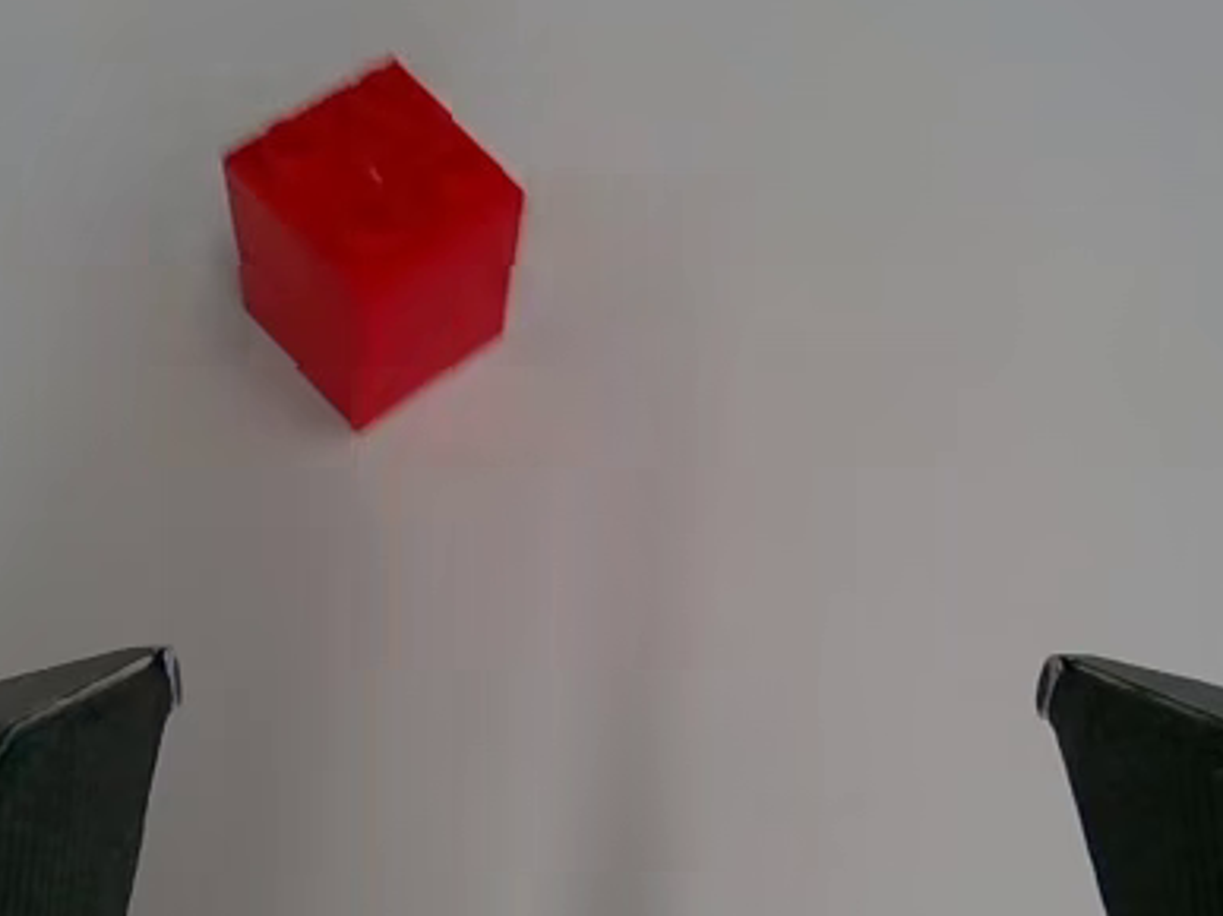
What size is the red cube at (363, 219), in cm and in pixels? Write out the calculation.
Actual span ≈ 4.8 cm
Endpoints: (293, 116), (460, 361)
Span in the image = √((460 - 293)² + (361 - 116)²) = 297 px
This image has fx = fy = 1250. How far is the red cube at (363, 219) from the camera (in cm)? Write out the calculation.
Depth = focal length × actual span / span in the image = 1250 × 4.8 / 297 = 20.2 cm
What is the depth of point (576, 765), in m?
0.211
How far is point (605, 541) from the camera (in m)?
0.229
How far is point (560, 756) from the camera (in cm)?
21.2
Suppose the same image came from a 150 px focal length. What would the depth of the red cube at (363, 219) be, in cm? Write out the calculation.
Depth = focal length × actual span / span in the image = 150 × 4.8 / 297 = 2.4 cm
